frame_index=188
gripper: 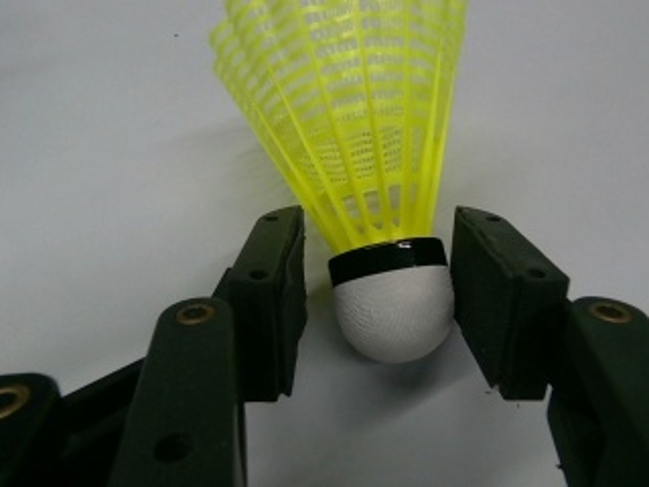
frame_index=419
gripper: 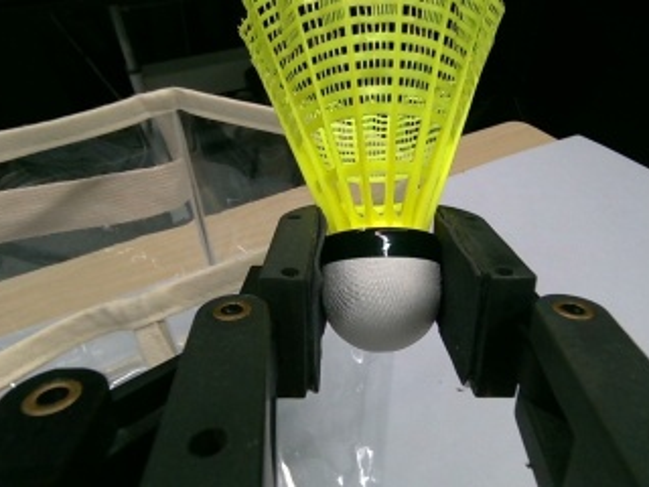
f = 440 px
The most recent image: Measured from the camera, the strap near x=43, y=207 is 21.9 centimeters away.
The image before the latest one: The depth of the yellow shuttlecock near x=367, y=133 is 8.1 centimeters.
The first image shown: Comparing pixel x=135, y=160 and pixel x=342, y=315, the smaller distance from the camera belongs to pixel x=342, y=315.
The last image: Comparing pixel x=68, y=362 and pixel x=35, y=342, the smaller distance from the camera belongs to pixel x=35, y=342.
